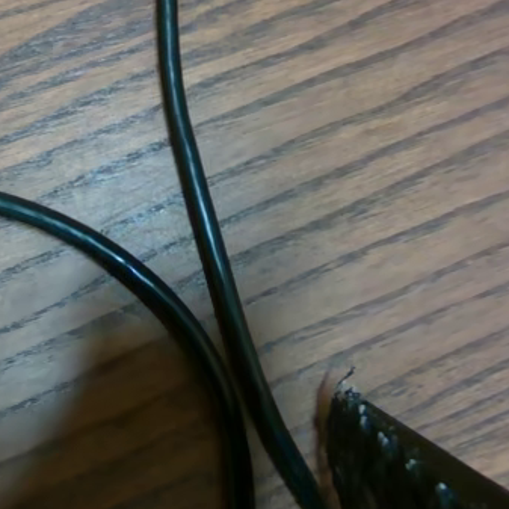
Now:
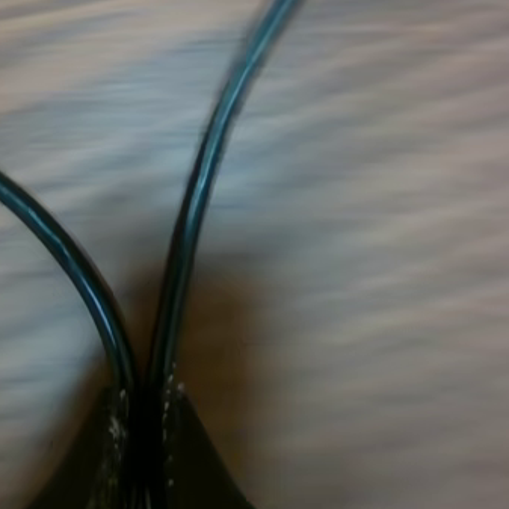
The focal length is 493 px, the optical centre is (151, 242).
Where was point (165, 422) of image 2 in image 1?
on the gripper
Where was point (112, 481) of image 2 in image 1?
on the gripper
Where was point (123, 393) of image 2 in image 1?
on the gripper
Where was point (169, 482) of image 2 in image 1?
on the gripper
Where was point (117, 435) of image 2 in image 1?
on the gripper
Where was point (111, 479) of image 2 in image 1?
on the gripper
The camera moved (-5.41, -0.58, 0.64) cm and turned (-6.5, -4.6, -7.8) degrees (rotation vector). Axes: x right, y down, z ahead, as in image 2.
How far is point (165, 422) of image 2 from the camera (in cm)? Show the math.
Match in image 1: it moves with the camera, so can't triangulate
Depth by eye ≈ 7.8 cm
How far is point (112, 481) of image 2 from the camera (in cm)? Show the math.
Match in image 1: it moves with the camera, so can't triangulate
Depth by eye ≈ 6.2 cm
